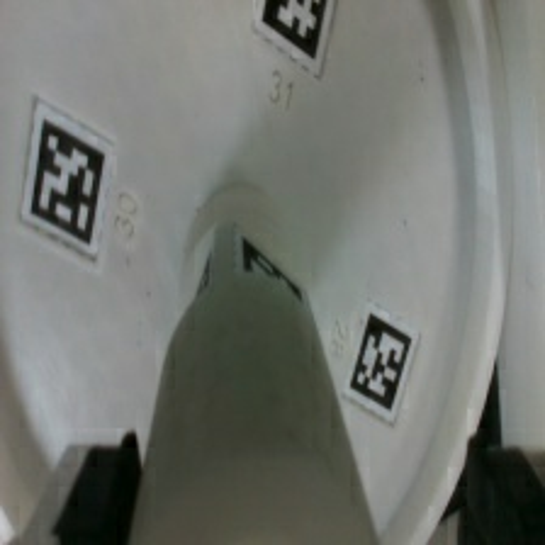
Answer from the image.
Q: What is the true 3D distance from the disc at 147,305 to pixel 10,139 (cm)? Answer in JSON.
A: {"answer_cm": 5}
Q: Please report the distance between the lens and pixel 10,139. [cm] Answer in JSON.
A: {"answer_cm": 13}
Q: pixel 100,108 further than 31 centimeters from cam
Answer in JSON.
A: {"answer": false}
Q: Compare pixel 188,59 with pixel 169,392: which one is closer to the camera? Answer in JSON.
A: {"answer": "pixel 169,392"}
